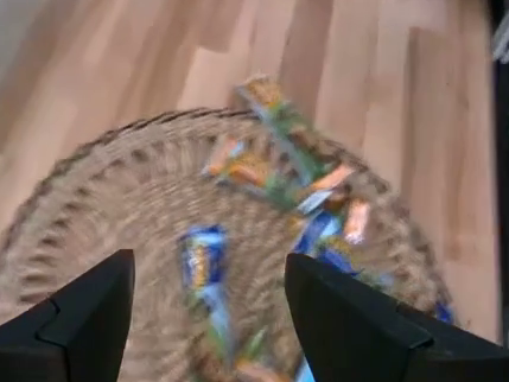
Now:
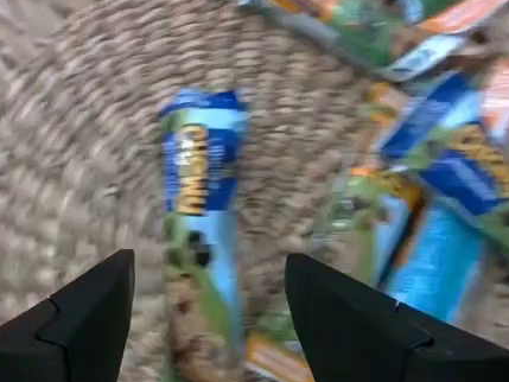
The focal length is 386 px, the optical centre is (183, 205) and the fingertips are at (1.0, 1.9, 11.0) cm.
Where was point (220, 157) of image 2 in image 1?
[214, 258]
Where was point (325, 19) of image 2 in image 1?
[261, 186]
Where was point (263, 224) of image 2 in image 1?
[240, 297]
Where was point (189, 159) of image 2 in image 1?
[198, 260]
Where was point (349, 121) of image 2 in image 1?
[281, 236]
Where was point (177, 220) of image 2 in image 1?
[192, 294]
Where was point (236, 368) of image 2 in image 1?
[232, 372]
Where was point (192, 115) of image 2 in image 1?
[198, 237]
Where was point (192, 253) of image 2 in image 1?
[202, 308]
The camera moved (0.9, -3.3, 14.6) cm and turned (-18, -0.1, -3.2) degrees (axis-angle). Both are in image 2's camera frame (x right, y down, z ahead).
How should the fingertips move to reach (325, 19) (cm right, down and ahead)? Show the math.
Same point in image 1: (261, 186)
Lens distortion: small
Corrected for the turn = (261, 186) rotated by (18, 0.1, 3.2) degrees = (271, 63)
Disparity in x = 271 - 325 = -54 px
Pixels from centre = 271 - 183 = 88 px
Depth = (focal length * move right - pixels from centre * move ahead) / disparity = (386 * 0.9 - 88 * 14.6) / (-54) = (347.4 - 1284.8) / (-54) = -937.4 / (-54) = 17.4 cm
Right of the camera = (x - centre x) * depth / focal length = (325 - 183) * 17.4 / 386 = 6.4 cm
Down from the camera = (y - centre y) * depth / focal length = (19 - 205) * 17.4 / 386 = -8.4 cm
From the fingertips = (right, down, depth) - fingertips = (6.4, -8.4, 17.4) - (1.0, 1.9, 11.0) = (5.4, -10.3, 6.4) cm
Between the fingers? no
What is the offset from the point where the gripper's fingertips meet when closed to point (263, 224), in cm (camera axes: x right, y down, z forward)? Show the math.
Same point in image 1: (240, 297)
Lens distortion: small
Corrected for the turn = (240, 297) rotated by (18, 0.1, 3.2) degrees = (238, 177)
Disparity in y = 177 - 224 = -47 px
Pixels from centre = 177 - 205 = -28 px
Depth = (focal length * move down - pixels from centre * move ahead) / disparity = (386 * (-3.3) - (-28) * 14.6) / (-47) = (-1273.8 - (-408.8)) / (-47) = -865 / (-47) = 18.4 cm
Right of the camera = (x - centre x) * depth / focal length = (263 - 183) * 18.4 / 386 = 3.8 cm
Down from the camera = (y - centre y) * depth / focal length = (224 - 205) * 18.4 / 386 = 0.9 cm
From the fingertips = (right, down, depth) - fingertips = (3.8, 0.9, 18.4) - (1.0, 1.9, 11.0) = (2.8, -1.0, 7.4) cm
Between the fingers? no
